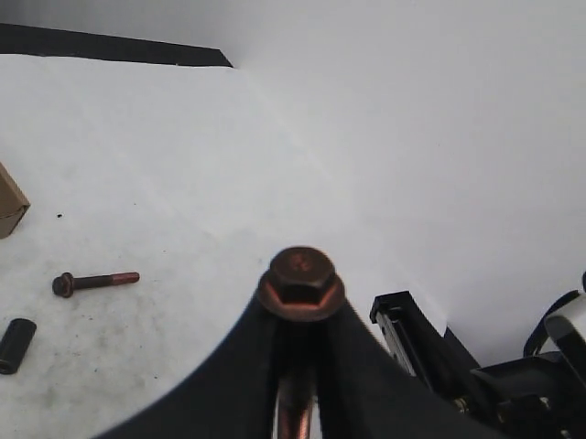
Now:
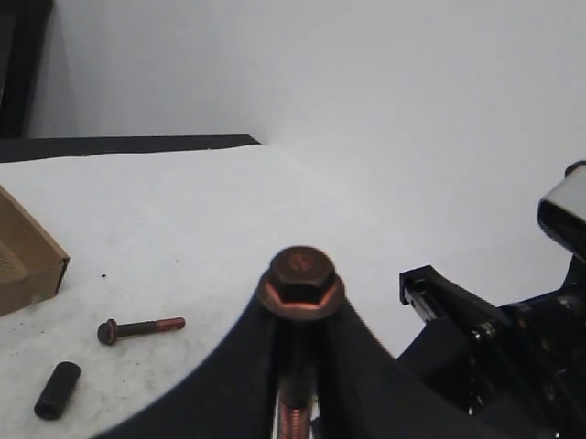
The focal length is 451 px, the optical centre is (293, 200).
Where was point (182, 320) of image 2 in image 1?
[136, 275]
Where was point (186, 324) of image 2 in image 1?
[139, 278]
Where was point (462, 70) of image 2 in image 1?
[453, 59]
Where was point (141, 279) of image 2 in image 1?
[98, 223]
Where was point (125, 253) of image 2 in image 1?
[83, 190]
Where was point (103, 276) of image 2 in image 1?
[59, 216]
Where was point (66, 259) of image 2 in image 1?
[26, 206]
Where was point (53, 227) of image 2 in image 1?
[7, 149]
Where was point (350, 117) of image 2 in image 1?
[331, 69]
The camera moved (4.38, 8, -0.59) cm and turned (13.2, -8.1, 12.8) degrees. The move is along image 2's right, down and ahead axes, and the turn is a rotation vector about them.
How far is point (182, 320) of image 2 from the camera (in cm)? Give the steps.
Same point in image 1: (136, 275)
Lens distortion: small
Without the rotation = (136, 275) rotated by (-13.2, 8.1, -12.8) degrees = (228, 411)
Disparity in y = 411 - 320 = 91 px
Pixels from centre = 411 - 200 = 211 px
Depth = (focal length * move down - pixels from centre * move ahead) / disparity = (451 * 8 - 211 * (-0.59)) / 91 = (3608 - (-124.49)) / 91 = 3732.49 / 91 = 41.0 cm
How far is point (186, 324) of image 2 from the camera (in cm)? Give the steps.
Same point in image 1: (139, 278)
Lens distortion: small
Without the rotation = (139, 278) rotated by (-13.2, 8.1, -12.8) degrees = (232, 413)
Disparity in y = 413 - 324 = 89 px
Pixels from centre = 413 - 200 = 213 px
Depth = (focal length * move down - pixels from centre * move ahead) / disparity = (451 * 8 - 213 * (-0.59)) / 89 = (3608 - (-125.67)) / 89 = 3733.67 / 89 = 42.0 cm
